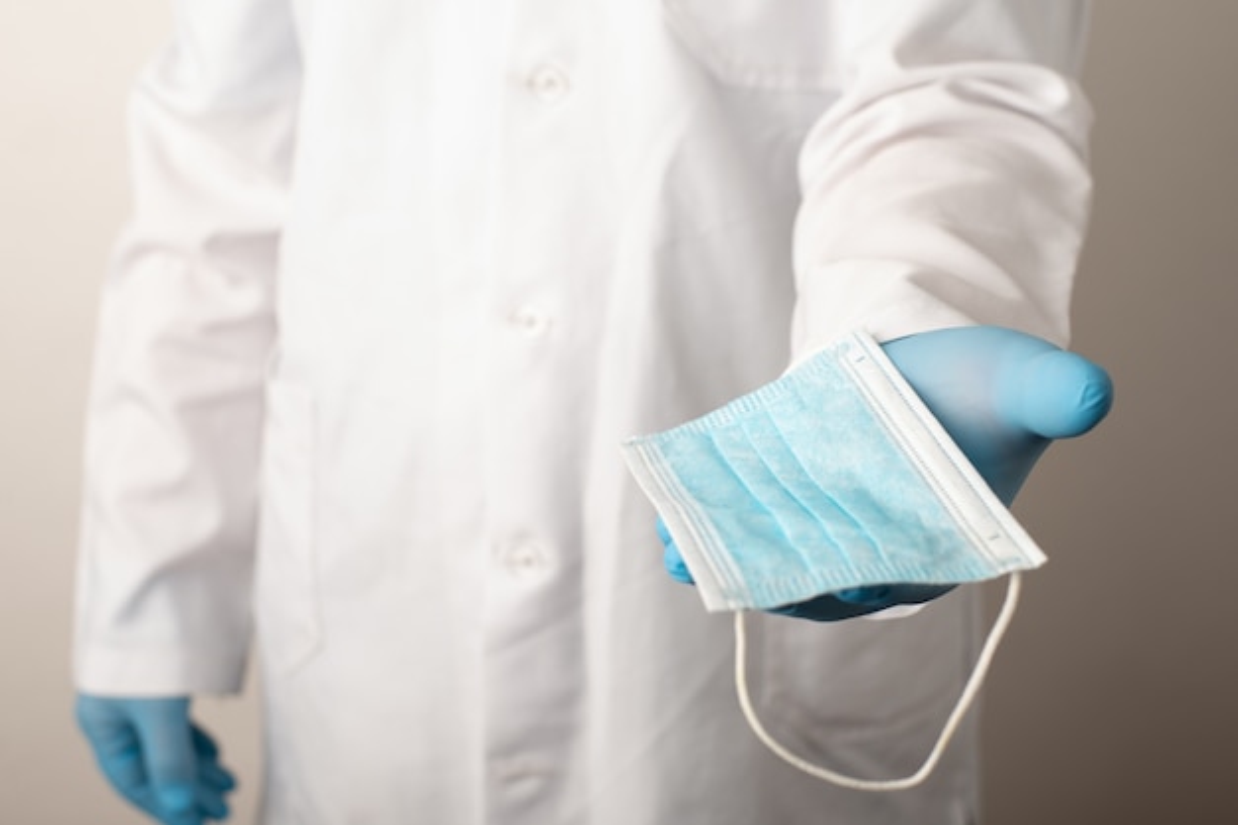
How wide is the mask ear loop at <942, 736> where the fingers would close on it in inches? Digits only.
2.9
